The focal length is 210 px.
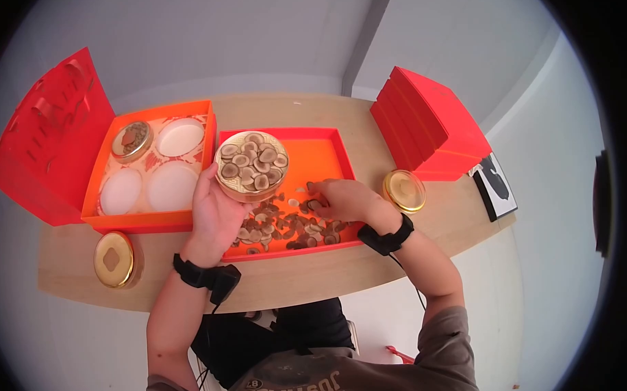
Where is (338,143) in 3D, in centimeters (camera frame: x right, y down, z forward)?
(6.4, -12.8, 50.7)

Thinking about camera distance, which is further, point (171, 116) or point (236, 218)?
point (171, 116)

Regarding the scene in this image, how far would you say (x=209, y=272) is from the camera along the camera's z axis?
26.7cm

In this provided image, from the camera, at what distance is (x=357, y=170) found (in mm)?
523

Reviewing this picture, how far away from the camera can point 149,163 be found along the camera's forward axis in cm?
34.7

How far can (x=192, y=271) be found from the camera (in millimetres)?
255

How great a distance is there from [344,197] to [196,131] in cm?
36.3

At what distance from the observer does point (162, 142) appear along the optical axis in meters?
0.388

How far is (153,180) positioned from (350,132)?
530 mm

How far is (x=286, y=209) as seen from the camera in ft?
1.412

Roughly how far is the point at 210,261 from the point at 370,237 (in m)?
0.269

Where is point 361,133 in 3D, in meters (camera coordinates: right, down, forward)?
(0.150, -0.190, 0.612)

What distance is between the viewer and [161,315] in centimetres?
22.4

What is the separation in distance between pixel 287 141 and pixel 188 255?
0.322 m

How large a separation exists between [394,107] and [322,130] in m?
0.247

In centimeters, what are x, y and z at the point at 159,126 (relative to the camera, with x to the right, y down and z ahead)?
(-36.6, -17.5, 38.9)

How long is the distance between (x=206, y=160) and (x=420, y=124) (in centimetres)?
50.3

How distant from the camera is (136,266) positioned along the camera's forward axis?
0.273 meters

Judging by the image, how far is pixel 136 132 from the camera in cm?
34.2
